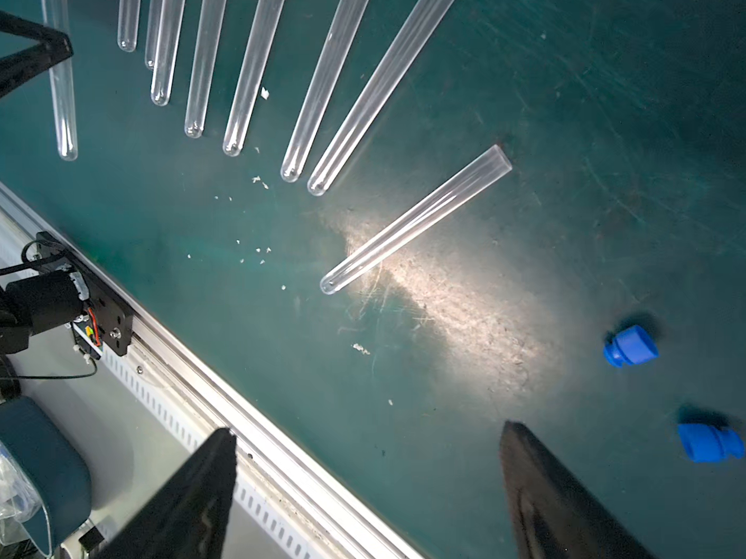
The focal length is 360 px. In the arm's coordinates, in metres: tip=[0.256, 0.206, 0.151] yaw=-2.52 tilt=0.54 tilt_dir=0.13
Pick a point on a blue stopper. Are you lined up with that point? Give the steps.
Blue stopper: at (630, 349)
Going straight down, the gripper lands at: (471, 290)
Offset right in the image ≈ 0.080 m
Offset up in the image ≈ -0.014 m
Image right, in the arm's axes = (cos(yaw), sin(yaw)) = (cos(-2.52), sin(-2.52)) = (-0.813, -0.582)
Image up, in the arm's axes = (-sin(yaw), cos(yaw)) = (0.582, -0.813)
Move = offset right * image right + offset up * image up = 0.080 * (-0.813, -0.582) + (-0.014) * (0.582, -0.813) = (-0.073, -0.035) m
New position = tip + move = (0.256, 0.206) + (-0.073, -0.035) = (0.183, 0.171) m
Length of the move = sqrt((-0.073)^2 + (-0.035)^2) = 0.081 m
Lined up (within 0.02 m)? 0.081 >= 0.02, so no
